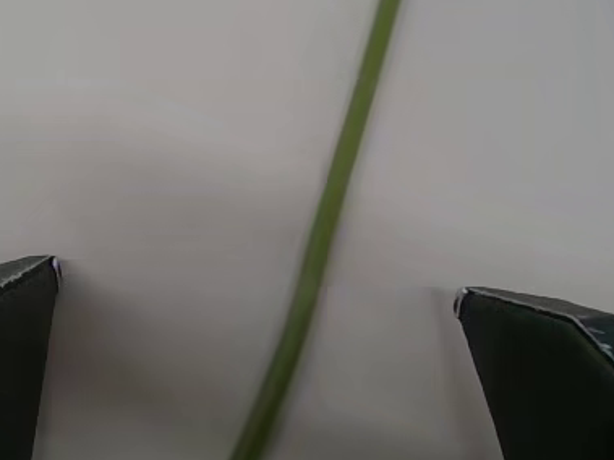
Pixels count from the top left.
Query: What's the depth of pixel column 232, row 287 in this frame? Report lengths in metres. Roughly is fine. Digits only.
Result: 0.11
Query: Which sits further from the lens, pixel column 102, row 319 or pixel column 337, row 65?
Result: pixel column 337, row 65
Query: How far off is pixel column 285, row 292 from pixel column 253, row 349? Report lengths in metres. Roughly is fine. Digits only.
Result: 0.01
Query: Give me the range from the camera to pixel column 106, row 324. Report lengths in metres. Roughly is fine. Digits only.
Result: 0.10
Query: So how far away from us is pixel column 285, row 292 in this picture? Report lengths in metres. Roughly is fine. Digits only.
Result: 0.11
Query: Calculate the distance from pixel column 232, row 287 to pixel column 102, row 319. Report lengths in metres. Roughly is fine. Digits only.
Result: 0.02
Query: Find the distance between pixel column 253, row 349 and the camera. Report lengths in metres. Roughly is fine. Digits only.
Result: 0.11
